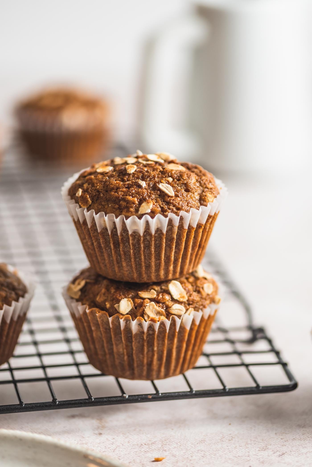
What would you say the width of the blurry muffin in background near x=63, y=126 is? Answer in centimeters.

Approx. 7.4 cm

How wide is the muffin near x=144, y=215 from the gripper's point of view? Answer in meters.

Approx. 0.066 m

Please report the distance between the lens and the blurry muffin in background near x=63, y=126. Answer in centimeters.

Approx. 72.7 cm

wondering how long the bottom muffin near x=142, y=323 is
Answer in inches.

Approx. 2.5 in

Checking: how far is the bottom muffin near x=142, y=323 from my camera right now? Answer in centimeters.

Approx. 41.4 cm

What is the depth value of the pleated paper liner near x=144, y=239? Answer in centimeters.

Approx. 41.0 cm

